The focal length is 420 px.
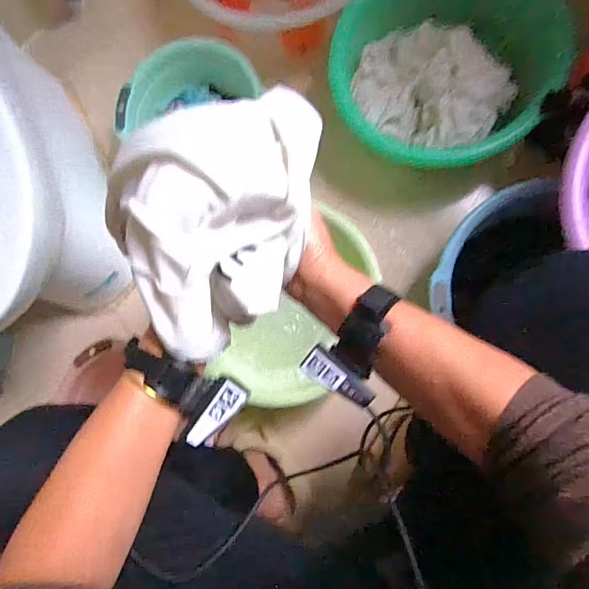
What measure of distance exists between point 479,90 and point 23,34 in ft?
2.611

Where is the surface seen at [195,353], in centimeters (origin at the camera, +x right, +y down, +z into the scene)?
(-8.4, 5.0, 34.0)

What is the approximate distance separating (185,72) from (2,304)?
530 millimetres

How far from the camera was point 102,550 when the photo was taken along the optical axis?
0.928 feet

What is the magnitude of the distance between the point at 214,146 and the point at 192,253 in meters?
0.078

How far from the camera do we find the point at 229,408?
351 mm

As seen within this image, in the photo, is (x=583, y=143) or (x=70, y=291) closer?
(x=583, y=143)

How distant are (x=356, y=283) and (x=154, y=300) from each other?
16.6 centimetres

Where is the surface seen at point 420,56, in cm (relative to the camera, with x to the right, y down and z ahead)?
(20.1, -38.3, 74.0)

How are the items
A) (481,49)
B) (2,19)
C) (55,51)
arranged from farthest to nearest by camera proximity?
(55,51)
(2,19)
(481,49)

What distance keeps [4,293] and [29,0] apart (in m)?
0.629

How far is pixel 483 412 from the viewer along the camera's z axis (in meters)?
0.294

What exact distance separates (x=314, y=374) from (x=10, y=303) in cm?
35.9

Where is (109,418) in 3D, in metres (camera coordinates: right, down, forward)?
(-0.149, 0.099, 0.316)

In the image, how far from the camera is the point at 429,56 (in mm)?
735

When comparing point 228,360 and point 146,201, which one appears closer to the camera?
point 146,201

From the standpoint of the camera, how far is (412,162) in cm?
72.8

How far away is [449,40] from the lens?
696 millimetres

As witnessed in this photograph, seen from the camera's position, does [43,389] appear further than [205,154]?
Yes

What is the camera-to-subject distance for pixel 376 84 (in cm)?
74.6

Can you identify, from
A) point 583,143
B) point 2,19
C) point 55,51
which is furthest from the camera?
point 55,51

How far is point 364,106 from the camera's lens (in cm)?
74.1

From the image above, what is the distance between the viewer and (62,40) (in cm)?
83.3
